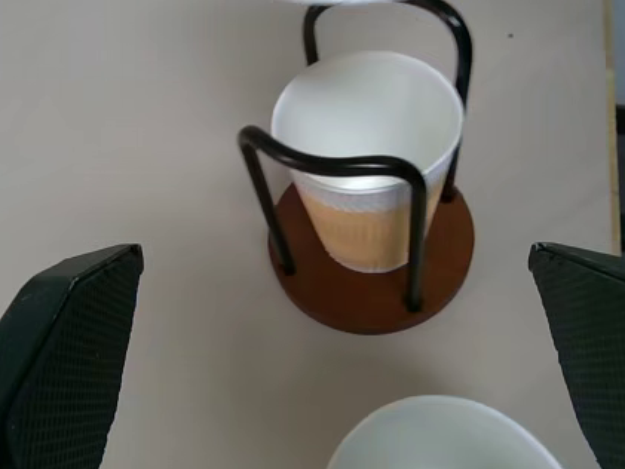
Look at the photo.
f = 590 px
**Question:** I want to know how far the point at (324, 131) is from the point at (410, 309). (in mm) Digits only.
**Answer:** 97

**Question:** I need to know which of the point at (48, 333) and the point at (410, 309) is farther from the camera.
**Answer:** point at (410, 309)

**Question:** Is distance camera to the point at (585, 212) smaller than 100 millimeters?
**Answer:** No

**Question:** From the camera, how far is the point at (618, 245) (mm)? Digits only.
**Answer:** 300

**Question:** quick q: the point at (535, 70) under 200 millimeters from the cam?
**Answer:** No

**Question:** please estimate depth for the point at (324, 131)
(in mm) Digits only.
**Answer:** 248

